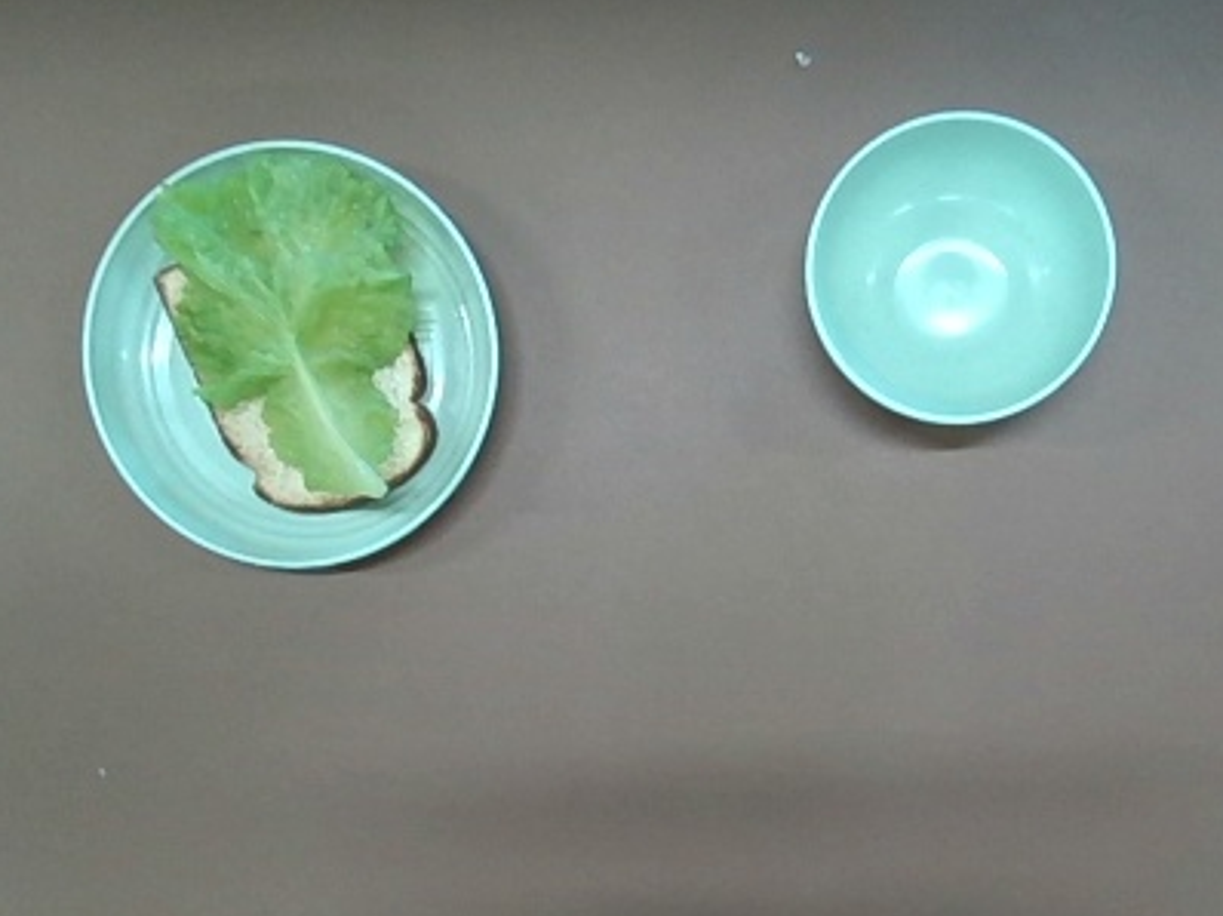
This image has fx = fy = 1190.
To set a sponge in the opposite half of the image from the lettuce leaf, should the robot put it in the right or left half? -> right
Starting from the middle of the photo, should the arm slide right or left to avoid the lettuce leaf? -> right
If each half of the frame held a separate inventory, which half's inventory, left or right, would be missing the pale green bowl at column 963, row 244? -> left
